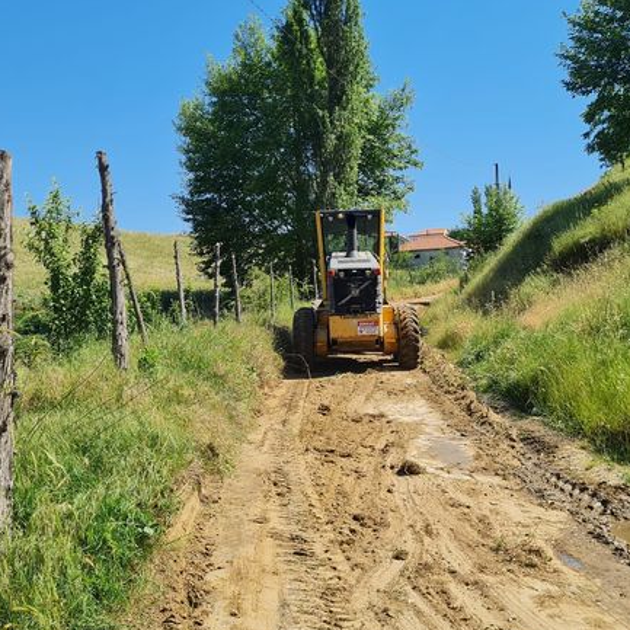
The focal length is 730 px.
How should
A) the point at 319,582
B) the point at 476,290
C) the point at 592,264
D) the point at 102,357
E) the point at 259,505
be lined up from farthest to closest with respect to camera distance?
the point at 476,290 → the point at 592,264 → the point at 102,357 → the point at 259,505 → the point at 319,582

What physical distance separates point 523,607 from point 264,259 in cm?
2875

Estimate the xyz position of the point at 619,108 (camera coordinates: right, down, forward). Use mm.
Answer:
(7774, -5265, 18786)

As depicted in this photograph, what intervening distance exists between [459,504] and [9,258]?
409 cm

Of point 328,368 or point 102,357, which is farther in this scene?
point 328,368

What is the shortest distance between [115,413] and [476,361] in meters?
8.39

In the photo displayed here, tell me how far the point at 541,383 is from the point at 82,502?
6.66 m

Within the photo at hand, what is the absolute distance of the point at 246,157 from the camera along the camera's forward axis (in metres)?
31.5

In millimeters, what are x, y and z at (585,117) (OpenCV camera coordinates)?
(7257, -5288, 19706)

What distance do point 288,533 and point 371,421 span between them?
4157 mm

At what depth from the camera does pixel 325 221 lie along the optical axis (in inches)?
581

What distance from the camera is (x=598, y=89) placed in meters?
19.4

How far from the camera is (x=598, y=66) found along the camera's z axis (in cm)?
1933

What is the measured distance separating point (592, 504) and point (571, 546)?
0.94 m

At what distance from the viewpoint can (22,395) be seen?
678cm

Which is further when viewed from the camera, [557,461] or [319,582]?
[557,461]

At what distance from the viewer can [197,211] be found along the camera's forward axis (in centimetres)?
3298

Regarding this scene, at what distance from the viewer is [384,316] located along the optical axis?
45.5ft

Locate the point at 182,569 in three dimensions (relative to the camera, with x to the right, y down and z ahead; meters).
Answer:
(-0.88, 1.69, 4.74)

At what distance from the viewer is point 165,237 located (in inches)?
2942

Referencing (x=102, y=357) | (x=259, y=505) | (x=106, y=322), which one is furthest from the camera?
(x=106, y=322)

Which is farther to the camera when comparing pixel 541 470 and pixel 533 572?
pixel 541 470

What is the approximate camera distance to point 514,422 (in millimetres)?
8963
